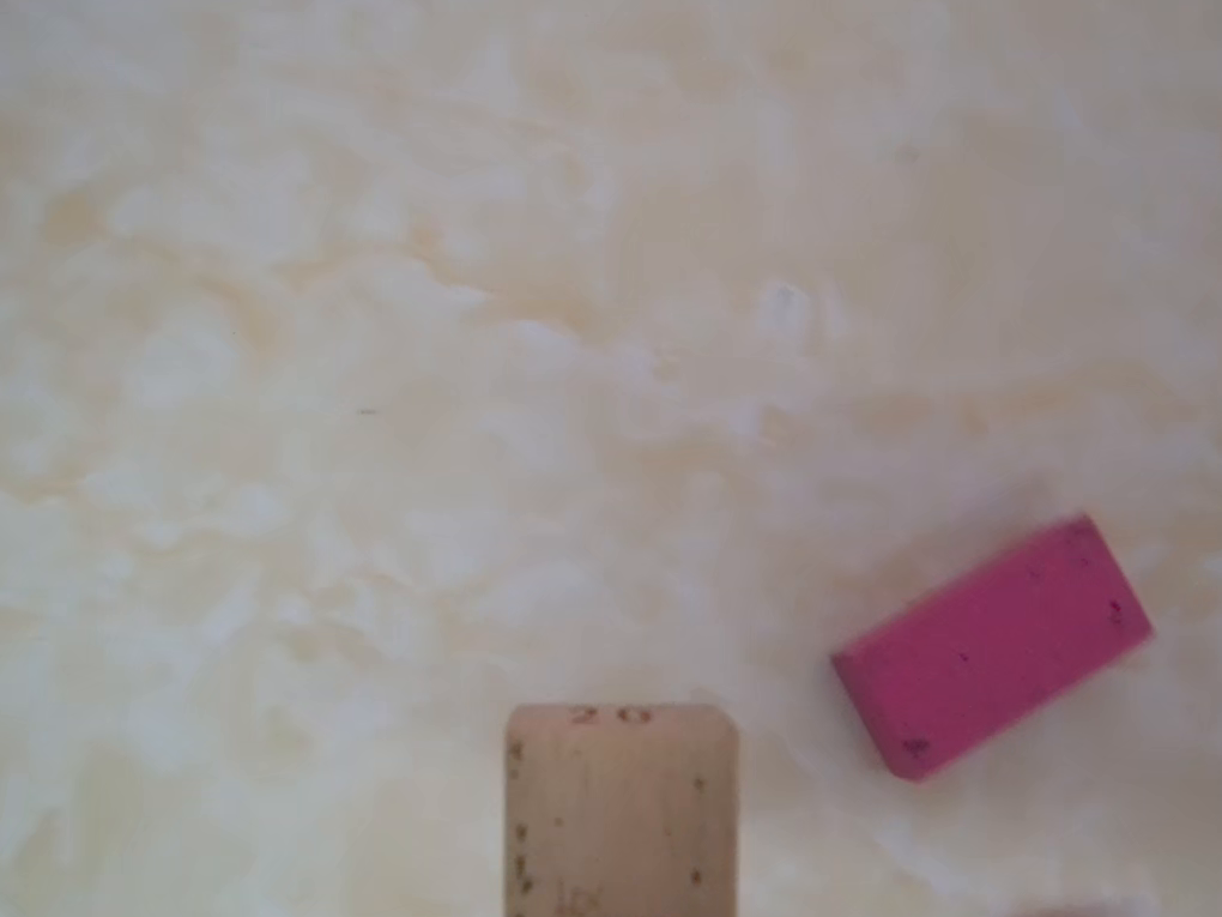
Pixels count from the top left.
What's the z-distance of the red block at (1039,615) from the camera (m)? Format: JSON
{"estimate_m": 0.171}
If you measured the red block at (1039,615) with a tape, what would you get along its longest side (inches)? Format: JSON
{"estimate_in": 2.5}
